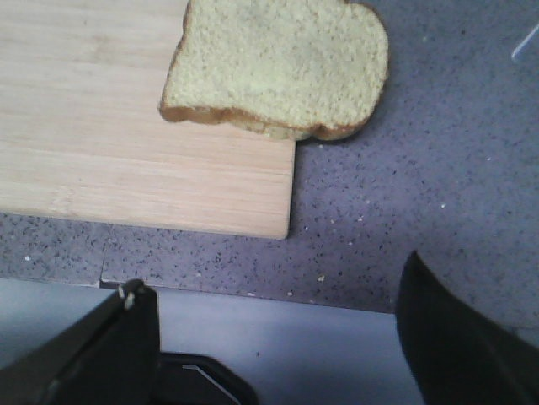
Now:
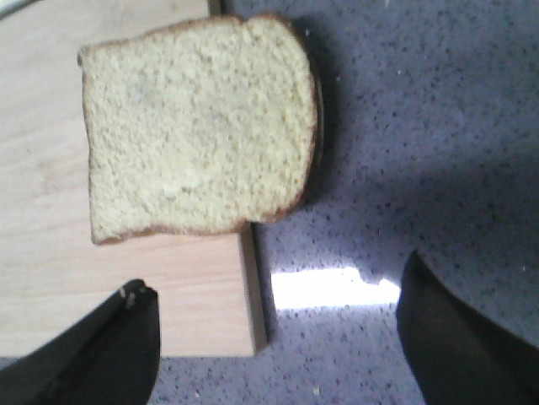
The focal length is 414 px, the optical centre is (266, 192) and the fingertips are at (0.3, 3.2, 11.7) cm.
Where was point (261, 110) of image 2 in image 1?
[349, 58]
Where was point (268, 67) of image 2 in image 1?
[360, 35]
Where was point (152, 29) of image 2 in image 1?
out of view
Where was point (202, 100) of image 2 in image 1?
[304, 36]
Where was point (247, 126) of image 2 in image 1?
[336, 64]
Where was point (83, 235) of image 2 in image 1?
[127, 107]
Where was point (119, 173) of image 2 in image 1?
[209, 61]
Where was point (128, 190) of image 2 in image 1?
[215, 76]
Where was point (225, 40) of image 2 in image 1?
[331, 8]
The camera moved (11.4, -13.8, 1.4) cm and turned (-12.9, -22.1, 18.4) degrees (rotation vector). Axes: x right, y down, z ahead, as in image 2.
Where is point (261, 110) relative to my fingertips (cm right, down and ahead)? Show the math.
In image 1: (349, 58)
Lens distortion: small
Corrected for the turn = (349, 58) rotated by (12.9, 22.1, -18.4) degrees = (478, -144)
Shift in y = -144 - 110 = -254 px
Pixels from centre = -144 - 192 = -336 px
Depth = (focal length * move down - pixels from centre * move ahead) / shift = (414 * (-13.8) - (-336) * 1.4) / (-254) = (-5713.2 - (-470.4)) / (-254) = -5242.8 / (-254) = 20.6 cm
Right of the camera = (x - centre x) * depth / focal length = (261 - 266) * 20.6 / 414 = -0.2 cm
Down from the camera = (y - centre y) * depth / focal length = (110 - 192) * 20.6 / 414 = -4.1 cm
From the fingertips = (right, down, depth) - fingertips = (-0.2, -4.1, 20.6) - (0.3, 3.2, 11.7) = (-0.5, -7.3, 8.9) cm
Would closing now pinch that exact spot? no
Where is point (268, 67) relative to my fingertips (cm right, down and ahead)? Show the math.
In image 1: (360, 35)
Lens distortion: small
Corrected for the turn = (360, 35) rotated by (12.9, 22.1, -18.4) degrees = (485, -184)
Shift in y = -184 - 67 = -251 px
Pixels from centre = -184 - 192 = -376 px
Depth = (focal length * move down - pixels from centre * move ahead) / shift = (414 * (-13.8) - (-376) * 1.4) / (-251) = (-5713.2 - (-526.4)) / (-251) = -5186.8 / (-251) = 20.7 cm
Right of the camera = (x - centre x) * depth / focal length = (268 - 266) * 20.7 / 414 = 0.1 cm
Down from the camera = (y - centre y) * depth / focal length = (67 - 192) * 20.7 / 414 = -6.2 cm
From the fingertips = (right, down, depth) - fingertips = (0.1, -6.2, 20.7) - (0.3, 3.2, 11.7) = (-0.2, -9.4, 9.0) cm
Would closing now pinch that exact spot? no
